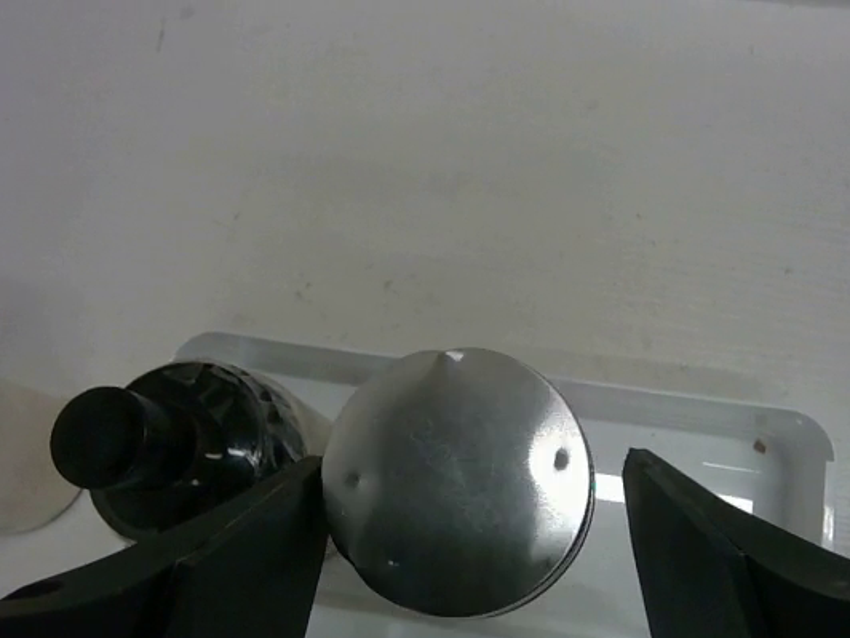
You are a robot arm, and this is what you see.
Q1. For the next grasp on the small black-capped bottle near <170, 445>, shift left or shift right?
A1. Left.

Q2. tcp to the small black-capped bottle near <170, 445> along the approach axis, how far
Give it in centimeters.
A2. 0.9 cm.

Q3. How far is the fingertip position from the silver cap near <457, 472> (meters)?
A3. Around 0.019 m to the silver cap near <457, 472>.

